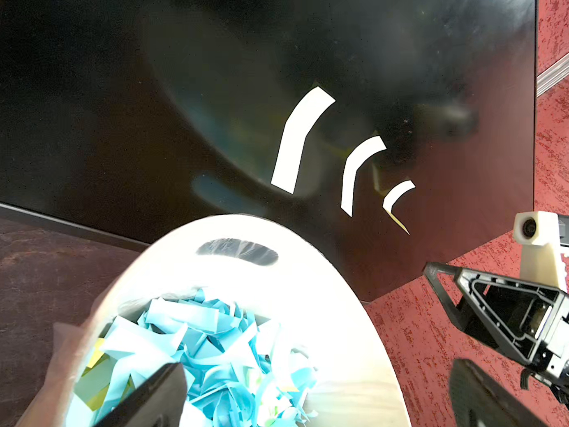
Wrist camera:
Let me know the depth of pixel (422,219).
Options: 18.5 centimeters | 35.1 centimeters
35.1 centimeters
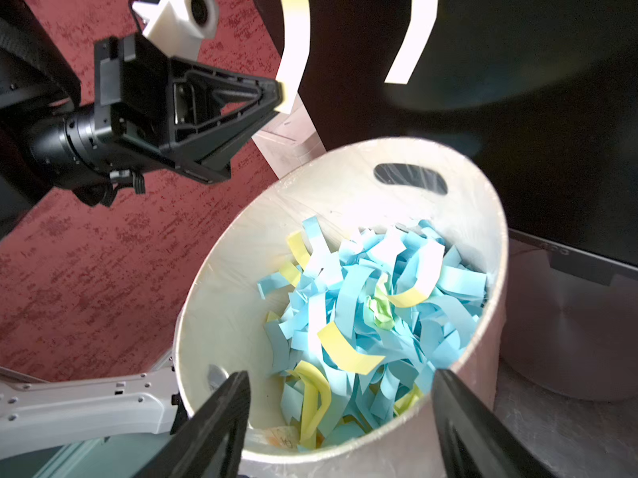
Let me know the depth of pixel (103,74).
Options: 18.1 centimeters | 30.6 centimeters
18.1 centimeters
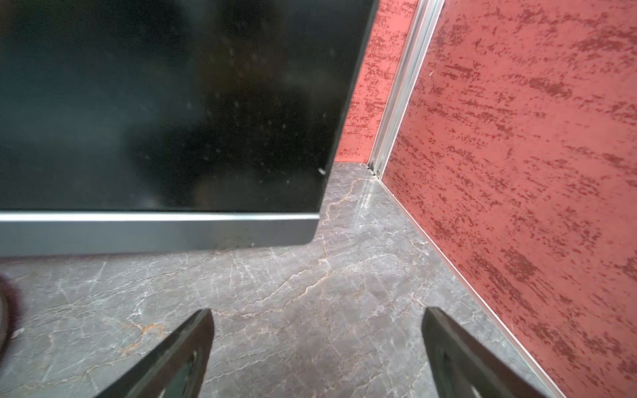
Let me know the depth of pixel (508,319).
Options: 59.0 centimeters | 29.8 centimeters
29.8 centimeters
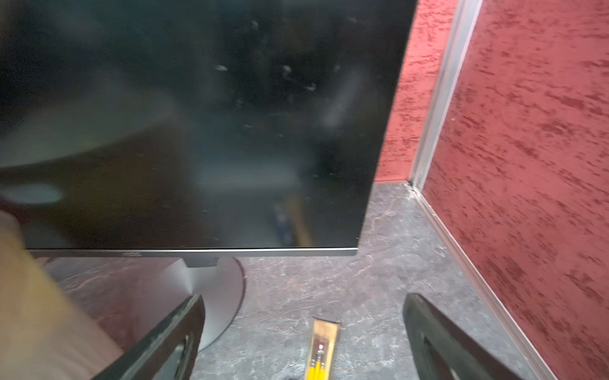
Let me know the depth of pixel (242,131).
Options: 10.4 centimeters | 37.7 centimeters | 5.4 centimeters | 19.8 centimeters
19.8 centimeters
